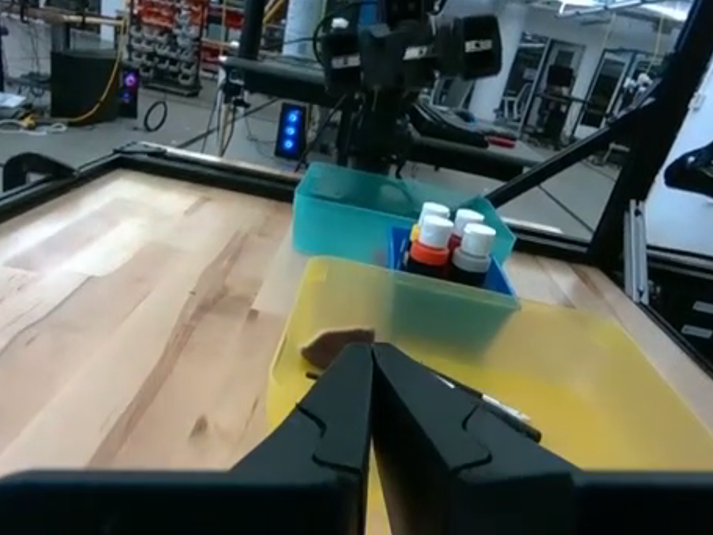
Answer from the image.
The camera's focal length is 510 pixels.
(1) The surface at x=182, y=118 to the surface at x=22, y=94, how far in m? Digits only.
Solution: 1.464
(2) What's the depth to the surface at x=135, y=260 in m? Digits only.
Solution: 0.479
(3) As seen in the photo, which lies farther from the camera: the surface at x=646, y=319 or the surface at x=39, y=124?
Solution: surface at x=39, y=124
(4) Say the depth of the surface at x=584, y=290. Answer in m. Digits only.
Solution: 0.673
